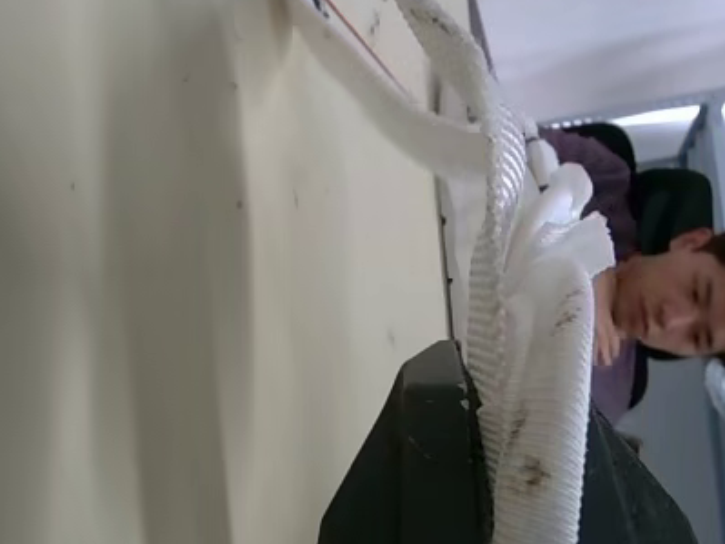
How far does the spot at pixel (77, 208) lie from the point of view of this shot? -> 3.9 in
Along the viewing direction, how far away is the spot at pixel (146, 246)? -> 4.5 in
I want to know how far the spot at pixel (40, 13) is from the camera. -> 3.9 in
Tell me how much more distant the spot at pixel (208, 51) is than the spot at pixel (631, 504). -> 3.2 in
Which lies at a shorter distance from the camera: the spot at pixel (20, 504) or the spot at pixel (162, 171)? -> The spot at pixel (20, 504)
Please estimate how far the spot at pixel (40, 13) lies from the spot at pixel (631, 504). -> 3.7 in
